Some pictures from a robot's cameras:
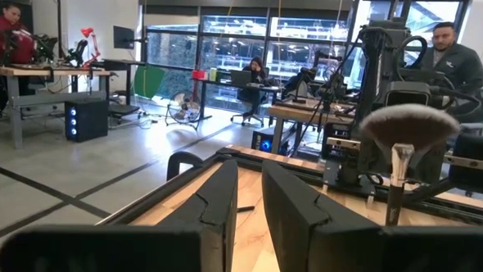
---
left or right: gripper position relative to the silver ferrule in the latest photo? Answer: Left
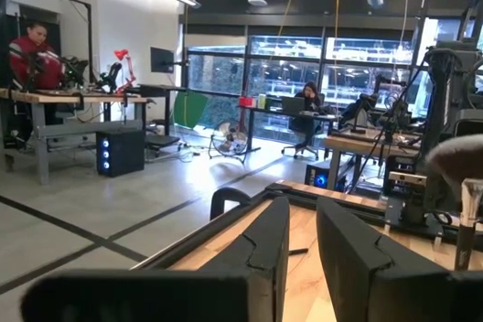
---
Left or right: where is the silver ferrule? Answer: Right
